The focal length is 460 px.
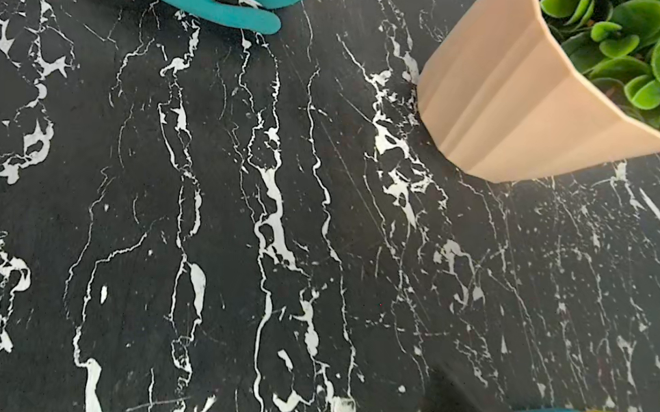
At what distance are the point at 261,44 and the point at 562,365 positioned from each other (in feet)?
0.947

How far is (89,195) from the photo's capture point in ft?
0.816

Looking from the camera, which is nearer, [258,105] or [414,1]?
[258,105]

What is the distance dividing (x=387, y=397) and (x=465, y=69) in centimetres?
19.7

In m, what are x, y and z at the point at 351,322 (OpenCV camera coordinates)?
(0.009, 0.065, 0.309)

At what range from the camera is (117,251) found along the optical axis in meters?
0.250

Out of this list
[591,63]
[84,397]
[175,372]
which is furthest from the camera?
[591,63]

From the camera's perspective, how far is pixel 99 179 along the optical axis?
25.4cm

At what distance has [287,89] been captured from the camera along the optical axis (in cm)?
33.2

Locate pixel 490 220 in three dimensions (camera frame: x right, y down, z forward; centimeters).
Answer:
(11.0, 0.6, 38.2)

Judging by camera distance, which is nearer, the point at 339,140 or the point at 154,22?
the point at 154,22

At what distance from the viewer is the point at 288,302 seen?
0.293m

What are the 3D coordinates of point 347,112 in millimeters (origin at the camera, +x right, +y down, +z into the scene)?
(11, -66, 351)

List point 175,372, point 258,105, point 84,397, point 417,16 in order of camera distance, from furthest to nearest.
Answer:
point 417,16, point 258,105, point 175,372, point 84,397

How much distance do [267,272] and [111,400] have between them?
10.9 cm

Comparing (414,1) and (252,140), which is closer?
(252,140)

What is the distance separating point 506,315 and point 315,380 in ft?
0.484

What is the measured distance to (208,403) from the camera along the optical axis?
0.257 m

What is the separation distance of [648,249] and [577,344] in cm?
11.4

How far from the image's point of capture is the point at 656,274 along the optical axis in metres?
0.441

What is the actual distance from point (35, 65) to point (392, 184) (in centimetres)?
25.7

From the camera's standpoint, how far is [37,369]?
0.719 ft

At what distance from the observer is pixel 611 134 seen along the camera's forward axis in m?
0.285
